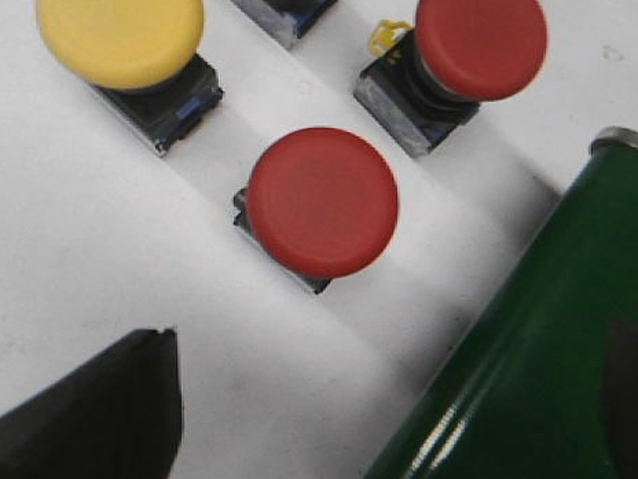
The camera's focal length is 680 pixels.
<question>If the red button at (480, 22) were turned to face toward the yellow button at (120, 8), which way would it face in the image, right or left?</question>
<answer>Left</answer>
<question>In this photo, which edge of the red button at (480, 22) faces toward the yellow button at (120, 8): left or right?</question>
<answer>Left</answer>
